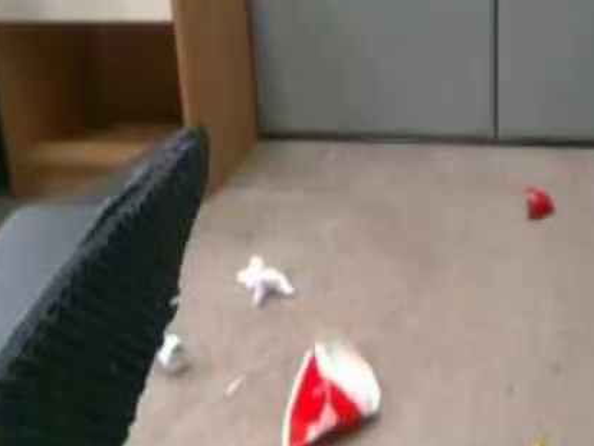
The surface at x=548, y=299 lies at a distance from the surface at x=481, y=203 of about 30 centimeters.
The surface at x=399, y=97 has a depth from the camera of 149 centimeters.
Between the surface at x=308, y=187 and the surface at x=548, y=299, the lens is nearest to the surface at x=548, y=299.
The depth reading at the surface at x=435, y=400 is 82 centimeters.
